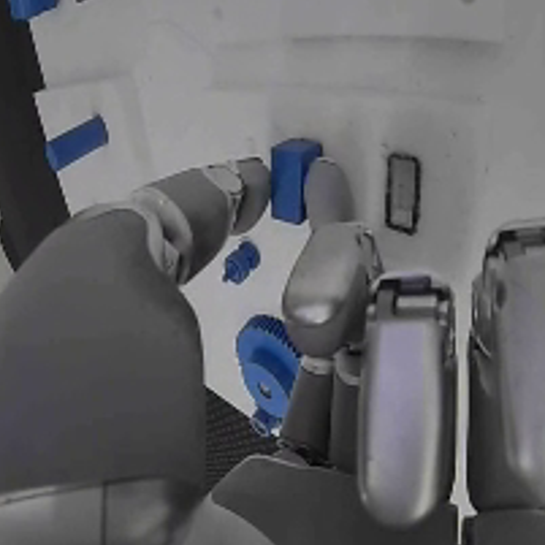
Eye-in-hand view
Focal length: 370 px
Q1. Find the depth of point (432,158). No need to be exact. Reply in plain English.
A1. The z-distance from the camera to point (432,158) is 10 centimeters.

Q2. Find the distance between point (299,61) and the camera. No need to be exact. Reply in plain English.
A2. Point (299,61) sits 12 centimeters from the camera.

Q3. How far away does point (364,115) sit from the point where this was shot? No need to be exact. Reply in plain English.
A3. The camera's distance to point (364,115) comes out to 11 centimeters.

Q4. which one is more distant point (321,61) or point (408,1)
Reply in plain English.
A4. Between point (408,1) and point (321,61), the one that lies farther from the camera is point (321,61).

